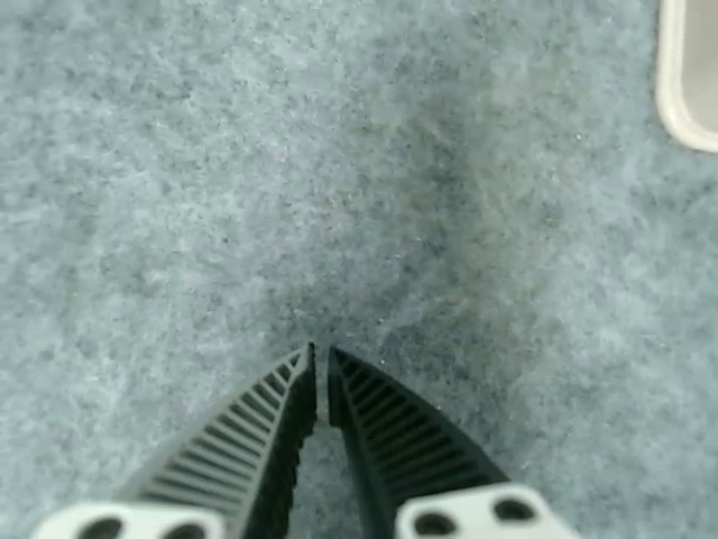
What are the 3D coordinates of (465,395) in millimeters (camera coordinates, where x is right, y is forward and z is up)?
(38, 165, -43)

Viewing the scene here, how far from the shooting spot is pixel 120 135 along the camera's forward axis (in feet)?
0.500

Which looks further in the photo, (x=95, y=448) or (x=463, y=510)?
(x=95, y=448)

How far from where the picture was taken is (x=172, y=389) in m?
0.148

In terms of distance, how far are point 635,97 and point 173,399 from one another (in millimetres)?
184

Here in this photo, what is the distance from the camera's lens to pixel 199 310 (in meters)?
0.151

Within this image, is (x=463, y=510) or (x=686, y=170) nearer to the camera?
(x=463, y=510)

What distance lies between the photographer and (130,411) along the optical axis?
0.146 metres

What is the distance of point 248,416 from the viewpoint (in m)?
0.102

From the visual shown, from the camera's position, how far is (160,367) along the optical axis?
0.148 meters

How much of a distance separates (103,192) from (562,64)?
0.156 m

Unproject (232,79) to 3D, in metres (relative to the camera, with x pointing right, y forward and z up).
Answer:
(-0.035, 0.158, 0.057)

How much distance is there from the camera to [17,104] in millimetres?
150

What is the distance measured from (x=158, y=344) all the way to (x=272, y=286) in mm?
36

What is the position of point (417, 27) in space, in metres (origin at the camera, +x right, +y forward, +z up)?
(0.024, 0.170, 0.078)

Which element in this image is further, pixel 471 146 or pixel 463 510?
pixel 471 146

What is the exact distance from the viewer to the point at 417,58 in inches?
6.68

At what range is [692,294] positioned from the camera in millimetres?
182

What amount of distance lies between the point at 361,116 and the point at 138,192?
7.3 centimetres

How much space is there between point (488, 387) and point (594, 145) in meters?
0.091

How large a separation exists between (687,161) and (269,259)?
153 mm
